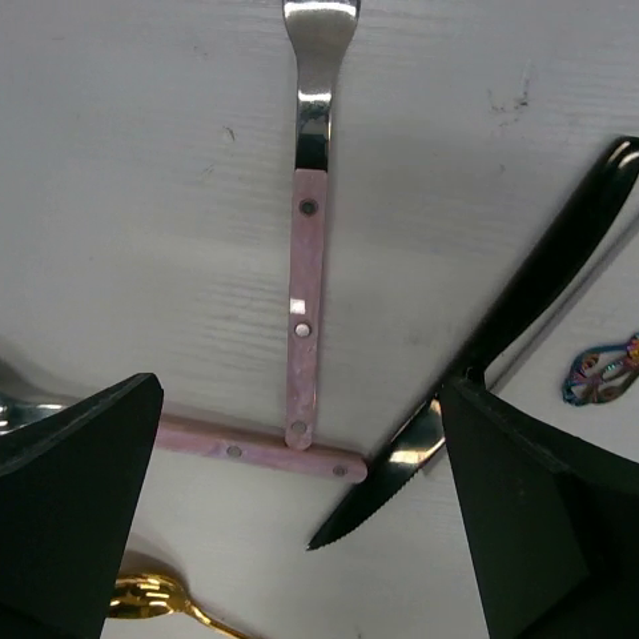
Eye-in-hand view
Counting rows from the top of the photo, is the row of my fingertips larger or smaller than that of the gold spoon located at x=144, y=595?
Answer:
smaller
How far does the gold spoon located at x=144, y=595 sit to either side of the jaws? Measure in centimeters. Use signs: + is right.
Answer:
-8.3
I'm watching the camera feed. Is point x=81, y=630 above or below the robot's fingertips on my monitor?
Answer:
below
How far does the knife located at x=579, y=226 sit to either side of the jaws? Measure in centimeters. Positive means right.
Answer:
9.4
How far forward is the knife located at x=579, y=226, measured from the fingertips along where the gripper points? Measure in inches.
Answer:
2.2
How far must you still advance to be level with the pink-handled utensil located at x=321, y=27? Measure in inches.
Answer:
3.6
